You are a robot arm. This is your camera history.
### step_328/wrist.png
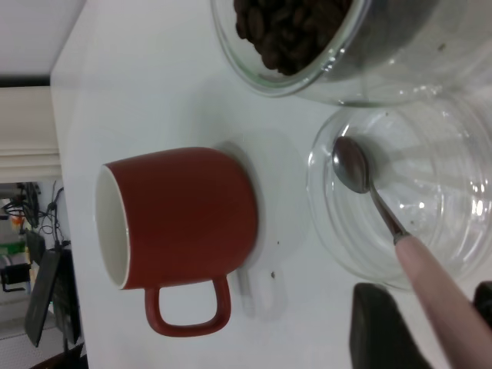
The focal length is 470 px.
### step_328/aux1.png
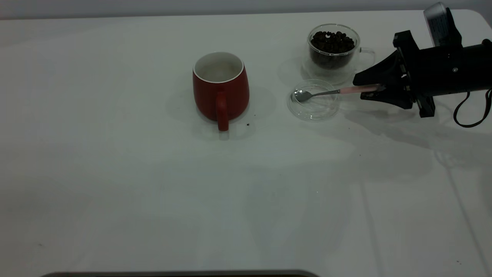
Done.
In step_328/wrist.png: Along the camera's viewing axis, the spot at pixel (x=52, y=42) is 729 millimetres out.
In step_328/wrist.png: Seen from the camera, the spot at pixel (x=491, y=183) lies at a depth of 169 millimetres.
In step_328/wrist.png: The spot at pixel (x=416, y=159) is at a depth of 195 millimetres.
